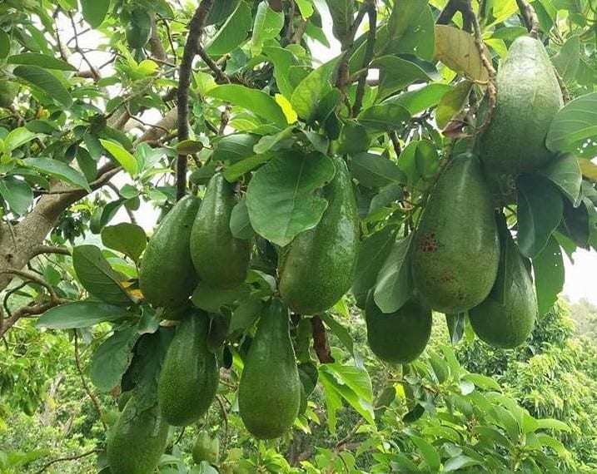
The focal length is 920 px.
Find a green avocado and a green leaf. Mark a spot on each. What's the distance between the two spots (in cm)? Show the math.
Green avocado: pixel (323, 252), depth ≈ 104.3 cm
Green leaf: pixel (288, 195), depth ≈ 102.1 cm
Difference in the image plane ≈ 7.4 cm
Depth difference = 104.3 - 102.1 = 2.2 cm
Distance = √(difference in the image plane² + depth difference²) = √(7.4² + 2.2²) = 7.7 cm
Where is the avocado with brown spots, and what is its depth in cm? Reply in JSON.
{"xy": [456, 239], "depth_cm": 106.5}
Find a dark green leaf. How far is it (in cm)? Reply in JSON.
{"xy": [81, 315], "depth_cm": 130.1}
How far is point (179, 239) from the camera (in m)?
1.202
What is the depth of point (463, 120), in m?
1.116
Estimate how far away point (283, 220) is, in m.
0.992
